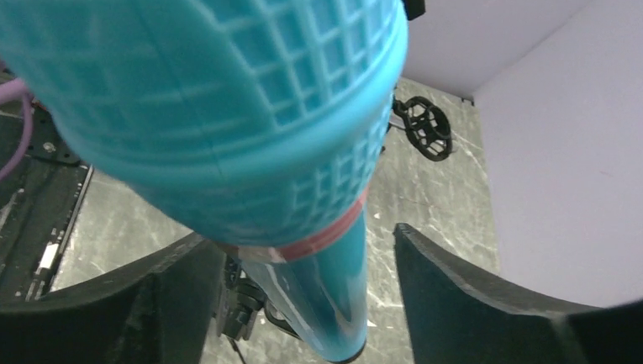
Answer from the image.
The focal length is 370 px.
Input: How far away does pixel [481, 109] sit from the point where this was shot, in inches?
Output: 33.7 in
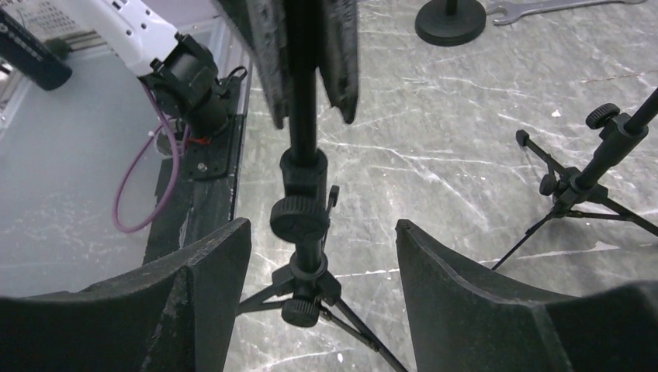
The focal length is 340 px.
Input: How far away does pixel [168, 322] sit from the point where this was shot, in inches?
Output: 3.1 in
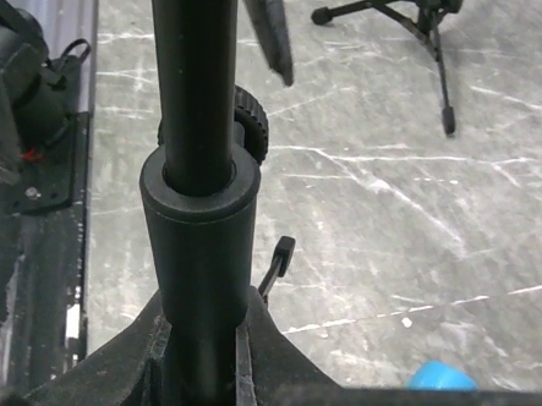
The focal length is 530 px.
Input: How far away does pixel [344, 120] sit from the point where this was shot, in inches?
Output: 19.7 in
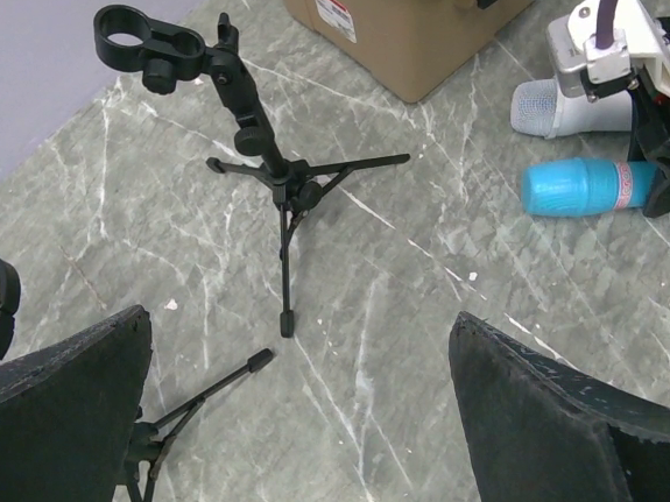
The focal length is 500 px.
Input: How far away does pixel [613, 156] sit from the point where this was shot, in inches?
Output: 16.7 in
